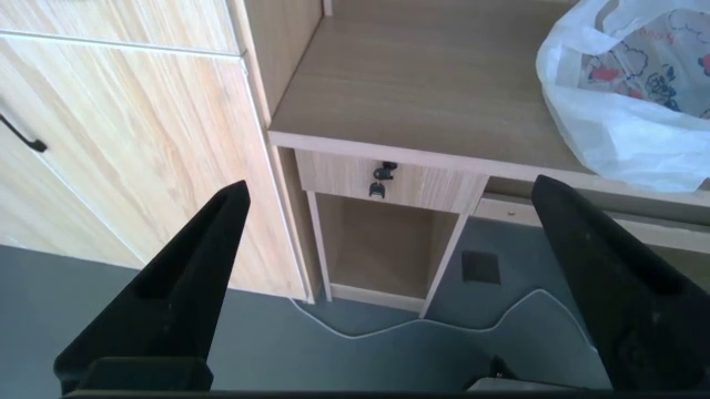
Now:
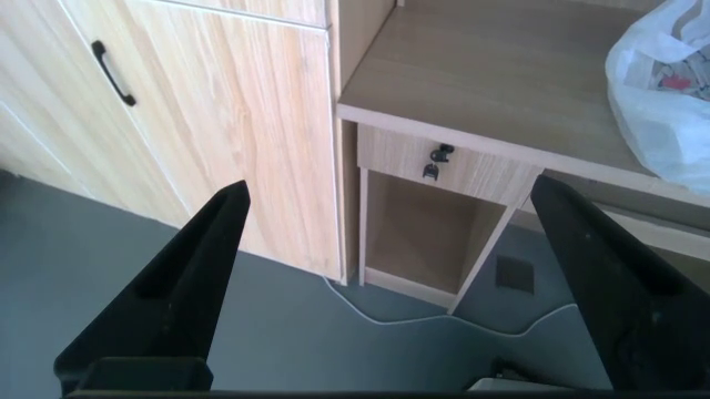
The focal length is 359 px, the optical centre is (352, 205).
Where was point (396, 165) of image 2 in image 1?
[342, 186]
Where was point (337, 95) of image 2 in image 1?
[267, 122]
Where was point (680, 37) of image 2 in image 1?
[603, 29]
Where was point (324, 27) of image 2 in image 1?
[238, 54]
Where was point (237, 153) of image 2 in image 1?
[173, 189]
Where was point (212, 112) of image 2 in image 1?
[135, 150]
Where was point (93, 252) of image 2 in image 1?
[32, 307]
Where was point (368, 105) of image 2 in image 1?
[301, 130]
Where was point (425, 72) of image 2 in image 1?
[359, 86]
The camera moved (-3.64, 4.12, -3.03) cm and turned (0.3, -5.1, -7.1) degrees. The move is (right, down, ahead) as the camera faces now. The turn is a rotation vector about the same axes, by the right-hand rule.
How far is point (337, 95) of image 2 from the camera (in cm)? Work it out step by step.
In image 1: (267, 122)
Lens distortion: small
Corrected for the turn = (267, 122) rotated by (-0.3, 5.1, 7.1) degrees = (311, 118)
Shift in x = 311 - 337 = -26 px
Pixels from centre = 311 - 352 = -41 px
Depth = (focal length · move right - pixels from centre · move ahead) / shift = (359 · (-3.64) - (-41) · (-3.03)) / (-26) = (-1306.76 - 124.23) / (-26) = -1430.99 / (-26) = 55.0 cm
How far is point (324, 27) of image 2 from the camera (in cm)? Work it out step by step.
In image 1: (238, 54)
Lens distortion: small
Corrected for the turn = (238, 54) rotated by (-0.3, 5.1, 7.1) degrees = (291, 49)
Shift in x = 291 - 324 = -33 px
Pixels from centre = 291 - 352 = -61 px
Depth = (focal length · move right - pixels from centre · move ahead) / shift = (359 · (-3.64) - (-61) · (-3.03)) / (-33) = (-1306.76 - 184.83) / (-33) = -1491.59 / (-33) = 45.2 cm
